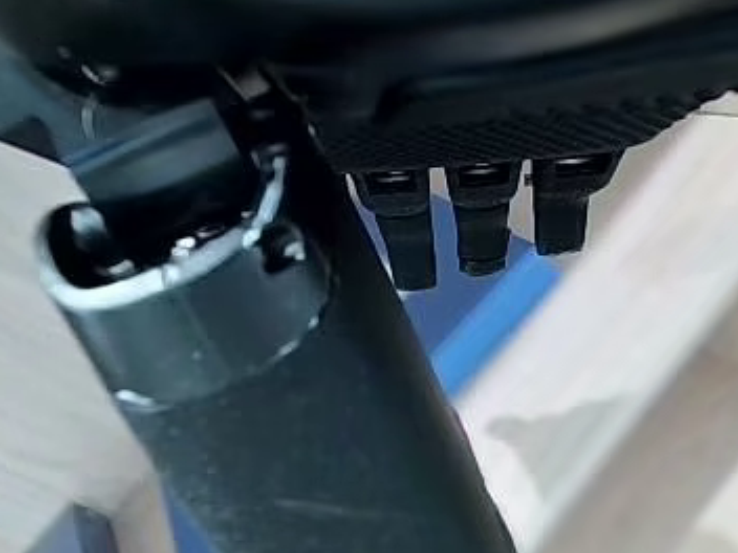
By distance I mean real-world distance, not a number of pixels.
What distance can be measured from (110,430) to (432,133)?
0.481 meters

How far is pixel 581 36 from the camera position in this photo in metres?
0.052

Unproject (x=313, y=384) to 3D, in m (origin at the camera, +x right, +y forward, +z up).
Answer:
(-0.005, 0.063, -0.011)

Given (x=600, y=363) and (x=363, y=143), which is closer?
(x=363, y=143)

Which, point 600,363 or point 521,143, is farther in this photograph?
point 600,363

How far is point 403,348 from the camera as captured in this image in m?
0.071

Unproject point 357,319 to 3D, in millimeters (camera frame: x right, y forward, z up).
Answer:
(-1, 65, -5)

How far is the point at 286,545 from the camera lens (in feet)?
0.231

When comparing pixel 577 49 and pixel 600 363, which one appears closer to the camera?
pixel 577 49

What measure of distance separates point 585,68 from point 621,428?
253 millimetres

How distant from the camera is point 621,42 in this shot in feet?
0.174

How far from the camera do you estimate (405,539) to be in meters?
0.072

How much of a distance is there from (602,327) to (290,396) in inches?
10.98

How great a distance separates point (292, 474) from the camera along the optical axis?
0.217 ft

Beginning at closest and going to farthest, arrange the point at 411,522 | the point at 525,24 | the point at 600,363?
the point at 525,24 < the point at 411,522 < the point at 600,363

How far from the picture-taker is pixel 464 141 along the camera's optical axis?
0.222 ft

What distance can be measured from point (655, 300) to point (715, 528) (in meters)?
0.327

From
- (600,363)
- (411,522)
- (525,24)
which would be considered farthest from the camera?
(600,363)

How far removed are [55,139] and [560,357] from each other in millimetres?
291

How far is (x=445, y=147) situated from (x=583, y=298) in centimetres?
28.1

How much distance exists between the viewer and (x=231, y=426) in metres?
0.063

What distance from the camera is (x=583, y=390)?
29.6 cm

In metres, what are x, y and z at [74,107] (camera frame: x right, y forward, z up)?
(-0.026, 0.059, 0.015)
